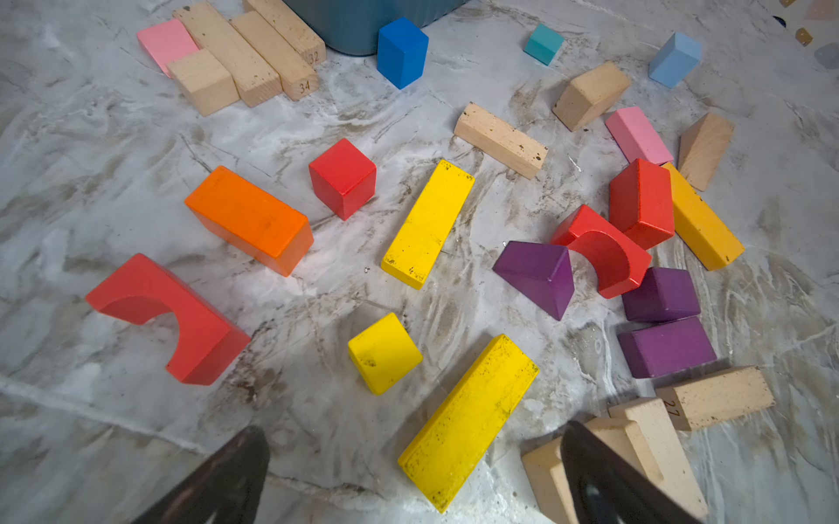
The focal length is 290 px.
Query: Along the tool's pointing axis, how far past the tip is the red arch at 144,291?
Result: 5.3 cm.
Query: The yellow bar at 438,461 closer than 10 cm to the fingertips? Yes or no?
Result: Yes.
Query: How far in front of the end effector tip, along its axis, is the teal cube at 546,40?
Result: 28.3 cm.
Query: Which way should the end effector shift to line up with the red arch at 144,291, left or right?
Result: Left.
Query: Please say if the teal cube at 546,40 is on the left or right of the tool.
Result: Right.
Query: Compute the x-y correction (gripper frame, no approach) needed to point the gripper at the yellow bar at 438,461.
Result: 1.2 cm to the right, then 5.6 cm down.
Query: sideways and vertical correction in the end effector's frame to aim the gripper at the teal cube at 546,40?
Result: 12.7 cm to the right, then 14.5 cm up.
